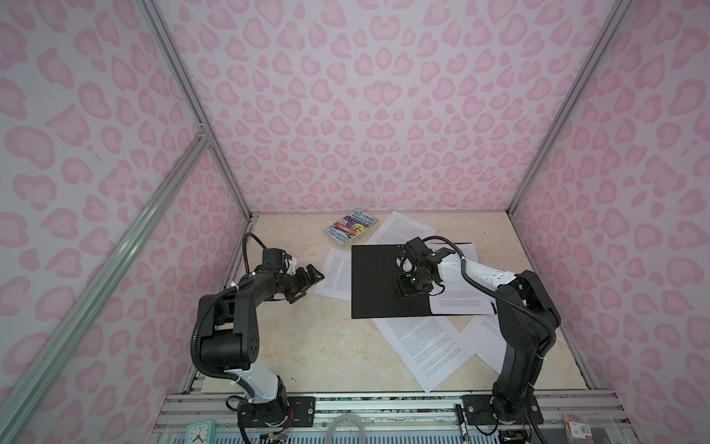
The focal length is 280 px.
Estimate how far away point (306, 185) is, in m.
1.155
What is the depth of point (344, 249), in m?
1.094
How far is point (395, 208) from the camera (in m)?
1.256
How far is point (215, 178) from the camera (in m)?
1.032
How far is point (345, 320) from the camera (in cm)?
92.0
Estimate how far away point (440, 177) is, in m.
1.137
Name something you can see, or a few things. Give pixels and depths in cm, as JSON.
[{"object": "colourful paperback book", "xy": [352, 225], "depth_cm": 115.5}]
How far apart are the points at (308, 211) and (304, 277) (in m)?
0.482
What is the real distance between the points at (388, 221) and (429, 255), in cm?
50.8
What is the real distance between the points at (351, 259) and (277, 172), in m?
0.457
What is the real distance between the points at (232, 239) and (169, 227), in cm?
36.1
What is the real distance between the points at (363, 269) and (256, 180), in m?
0.573
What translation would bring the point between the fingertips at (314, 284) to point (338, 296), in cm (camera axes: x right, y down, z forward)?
8.2, 4.5, 1.5
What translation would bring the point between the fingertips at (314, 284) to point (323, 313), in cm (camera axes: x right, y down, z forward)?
3.4, 9.3, -2.1
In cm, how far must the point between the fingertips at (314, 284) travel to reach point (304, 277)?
11.1
